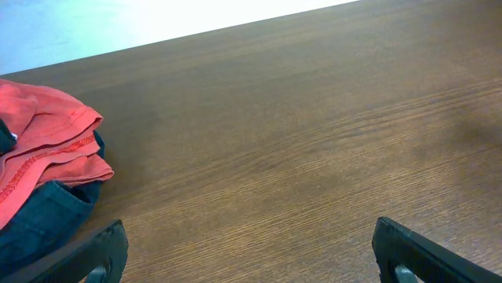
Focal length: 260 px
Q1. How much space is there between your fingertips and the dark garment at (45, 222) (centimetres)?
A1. 19.2

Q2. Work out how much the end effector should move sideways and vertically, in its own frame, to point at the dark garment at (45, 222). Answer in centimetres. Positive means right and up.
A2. (-16.0, -7.1)

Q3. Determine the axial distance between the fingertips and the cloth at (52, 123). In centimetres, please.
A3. 14.3

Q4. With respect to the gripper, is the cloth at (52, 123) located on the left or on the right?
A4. left

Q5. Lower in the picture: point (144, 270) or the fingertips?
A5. point (144, 270)

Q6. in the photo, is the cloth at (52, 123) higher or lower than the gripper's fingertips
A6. higher

